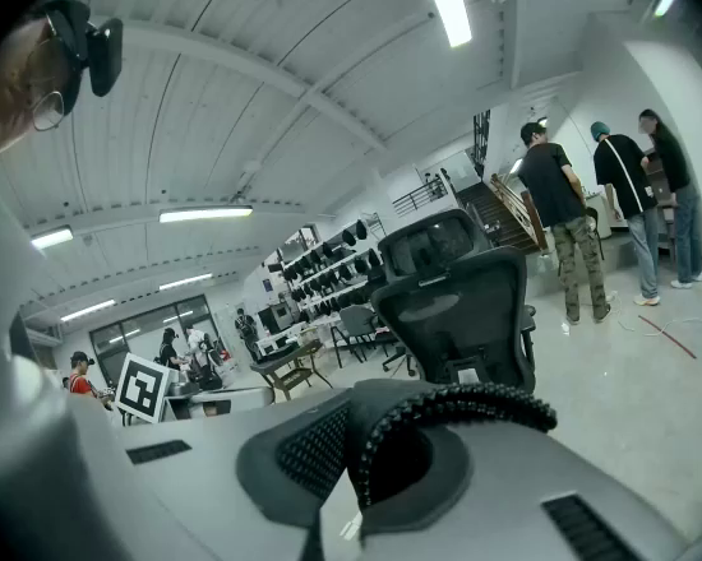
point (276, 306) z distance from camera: 3.29 metres
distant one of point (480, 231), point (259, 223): point (259, 223)
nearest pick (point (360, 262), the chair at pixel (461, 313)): the chair at pixel (461, 313)
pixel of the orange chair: no orange chair in this image
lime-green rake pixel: not in frame
